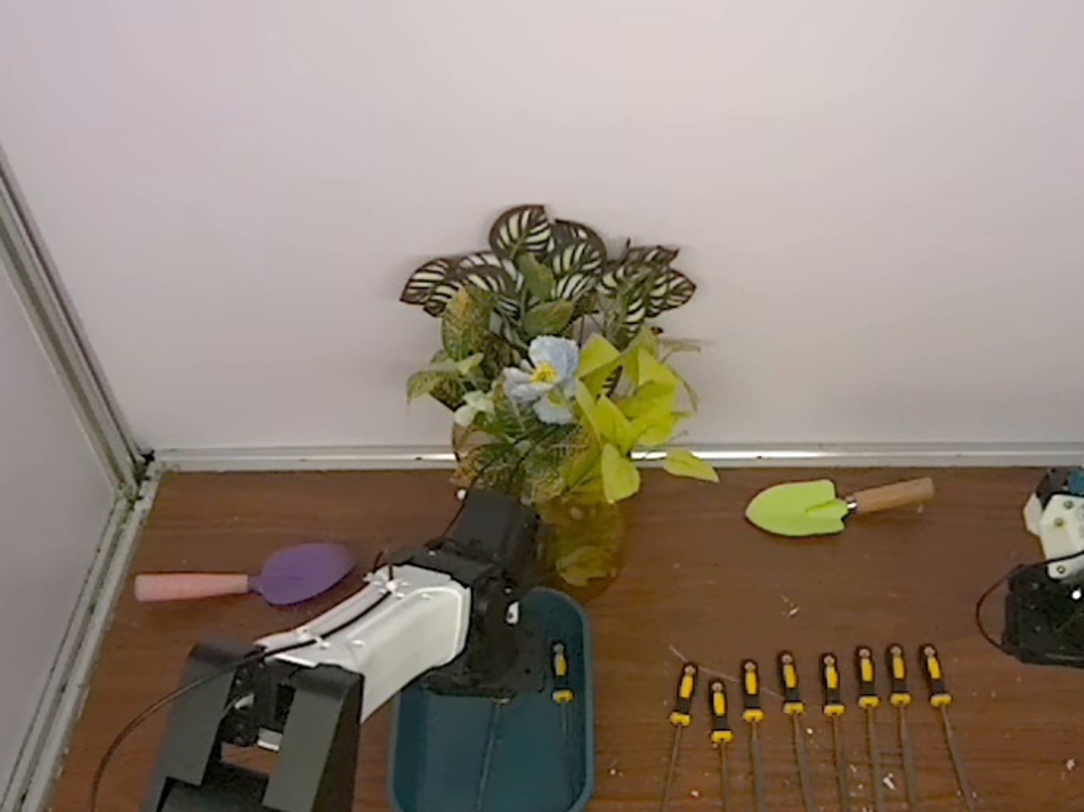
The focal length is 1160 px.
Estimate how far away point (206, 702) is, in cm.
58.9
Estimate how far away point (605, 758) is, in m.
1.01
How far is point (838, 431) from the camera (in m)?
1.29
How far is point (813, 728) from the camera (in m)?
1.03
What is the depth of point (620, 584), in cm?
113.6
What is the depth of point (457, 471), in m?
0.99
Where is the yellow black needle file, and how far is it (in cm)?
(690, 674), 105.1 cm
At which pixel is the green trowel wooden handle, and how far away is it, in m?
(811, 506), 1.190 m
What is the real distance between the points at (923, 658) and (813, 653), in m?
0.10
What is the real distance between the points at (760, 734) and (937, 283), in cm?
46.3
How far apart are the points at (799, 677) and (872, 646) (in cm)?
8.1
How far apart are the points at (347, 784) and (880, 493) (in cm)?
73.7
